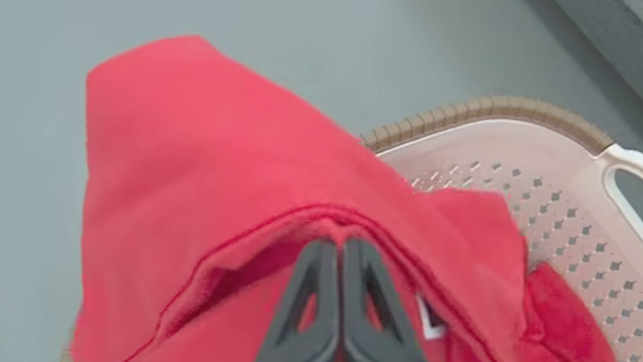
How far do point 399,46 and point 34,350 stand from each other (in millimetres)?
349

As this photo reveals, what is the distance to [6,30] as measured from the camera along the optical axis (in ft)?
1.477

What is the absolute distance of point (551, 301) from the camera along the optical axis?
31.3 cm

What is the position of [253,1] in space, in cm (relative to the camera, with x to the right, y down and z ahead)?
(-5.5, -14.7, 48.1)

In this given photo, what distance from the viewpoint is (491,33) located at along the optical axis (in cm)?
48.6

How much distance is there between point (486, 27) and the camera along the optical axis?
0.489 m

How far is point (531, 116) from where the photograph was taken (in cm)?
28.5

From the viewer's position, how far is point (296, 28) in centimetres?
47.4

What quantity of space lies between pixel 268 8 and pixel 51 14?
172 mm

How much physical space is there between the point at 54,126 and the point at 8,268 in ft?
0.356

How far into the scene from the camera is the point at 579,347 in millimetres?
302

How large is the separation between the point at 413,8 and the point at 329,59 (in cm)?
9.0

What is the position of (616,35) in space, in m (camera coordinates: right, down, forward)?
(0.190, -0.093, 0.373)

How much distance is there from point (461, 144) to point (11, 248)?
0.297m

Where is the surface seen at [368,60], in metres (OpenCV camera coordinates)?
(0.038, -0.096, 0.466)

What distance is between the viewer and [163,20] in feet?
1.530

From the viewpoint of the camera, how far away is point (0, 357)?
0.346 meters
